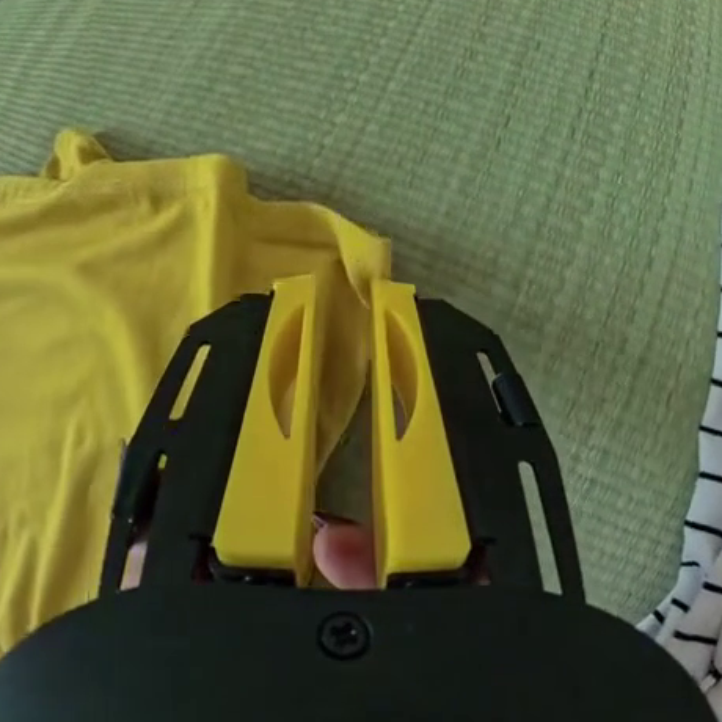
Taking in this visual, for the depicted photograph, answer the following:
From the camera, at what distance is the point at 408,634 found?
5.0cm

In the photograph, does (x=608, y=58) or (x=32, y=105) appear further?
(x=32, y=105)

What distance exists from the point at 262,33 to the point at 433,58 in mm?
118

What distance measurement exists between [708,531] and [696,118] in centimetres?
22.0

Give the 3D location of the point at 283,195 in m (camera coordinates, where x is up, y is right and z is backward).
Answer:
(0.090, -0.043, -0.229)

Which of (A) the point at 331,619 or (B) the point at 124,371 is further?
(B) the point at 124,371

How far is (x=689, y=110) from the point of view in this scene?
7.30 inches

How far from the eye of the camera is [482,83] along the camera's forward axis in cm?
20.9

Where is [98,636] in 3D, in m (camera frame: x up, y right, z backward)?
(-0.037, -0.033, -0.046)

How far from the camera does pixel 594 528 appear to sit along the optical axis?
0.634ft

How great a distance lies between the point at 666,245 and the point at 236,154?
9.69 inches

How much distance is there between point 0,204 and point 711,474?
0.479 meters

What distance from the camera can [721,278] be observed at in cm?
17.9

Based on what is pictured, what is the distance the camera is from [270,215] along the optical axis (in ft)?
0.719

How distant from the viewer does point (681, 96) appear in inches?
7.32

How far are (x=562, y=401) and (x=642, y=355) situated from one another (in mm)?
47

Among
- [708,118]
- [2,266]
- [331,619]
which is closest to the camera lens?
[331,619]

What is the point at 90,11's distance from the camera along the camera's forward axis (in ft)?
0.880

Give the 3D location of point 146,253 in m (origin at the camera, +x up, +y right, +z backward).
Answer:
(0.059, -0.124, -0.230)

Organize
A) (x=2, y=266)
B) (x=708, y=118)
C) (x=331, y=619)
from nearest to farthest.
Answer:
1. (x=331, y=619)
2. (x=708, y=118)
3. (x=2, y=266)

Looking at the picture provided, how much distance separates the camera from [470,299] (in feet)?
0.687

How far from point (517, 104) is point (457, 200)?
0.068 m

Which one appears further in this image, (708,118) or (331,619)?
(708,118)
